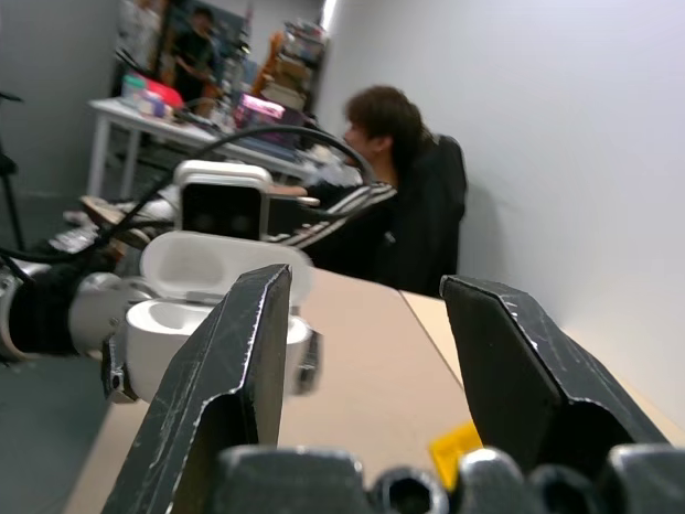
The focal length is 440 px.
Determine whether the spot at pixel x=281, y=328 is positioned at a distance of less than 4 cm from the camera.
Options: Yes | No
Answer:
No
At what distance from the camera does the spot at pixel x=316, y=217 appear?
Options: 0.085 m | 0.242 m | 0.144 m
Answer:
0.242 m
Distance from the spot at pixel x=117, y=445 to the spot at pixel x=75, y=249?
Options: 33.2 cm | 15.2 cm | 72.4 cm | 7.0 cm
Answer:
15.2 cm
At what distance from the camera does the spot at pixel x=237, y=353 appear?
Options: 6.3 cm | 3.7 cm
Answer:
6.3 cm
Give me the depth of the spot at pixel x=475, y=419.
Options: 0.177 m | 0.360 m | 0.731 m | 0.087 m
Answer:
0.087 m
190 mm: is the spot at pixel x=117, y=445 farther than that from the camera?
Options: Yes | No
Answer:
Yes
